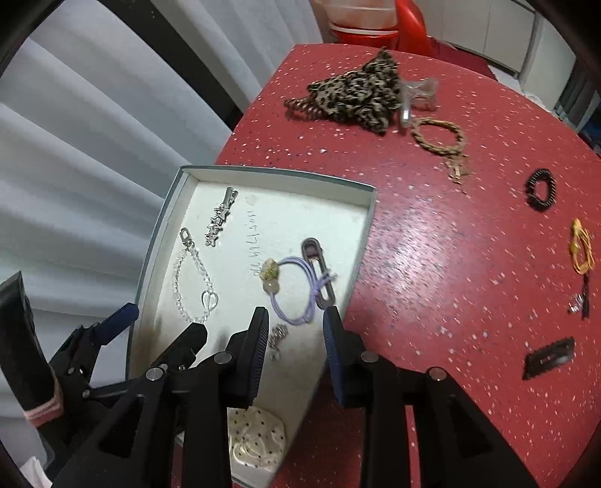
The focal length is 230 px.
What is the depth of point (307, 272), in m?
0.188
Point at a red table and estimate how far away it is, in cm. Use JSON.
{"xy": [451, 263], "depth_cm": 15.8}
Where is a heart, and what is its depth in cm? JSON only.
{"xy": [210, 301], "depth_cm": 21.4}
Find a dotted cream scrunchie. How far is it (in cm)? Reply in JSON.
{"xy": [255, 439], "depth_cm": 15.0}
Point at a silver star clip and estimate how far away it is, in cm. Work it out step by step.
Location: (220, 222)
Endpoints: (206, 245), (231, 187)
Size in pixels = √((231 − 206)² + (245 − 187)²) = 63 px
True size ≈ 6.5 cm
Distance = focal length × true size / size in pixels = 230 × 6.5 / 63 = 23.7 cm
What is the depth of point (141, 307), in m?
0.219
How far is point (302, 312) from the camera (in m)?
0.185
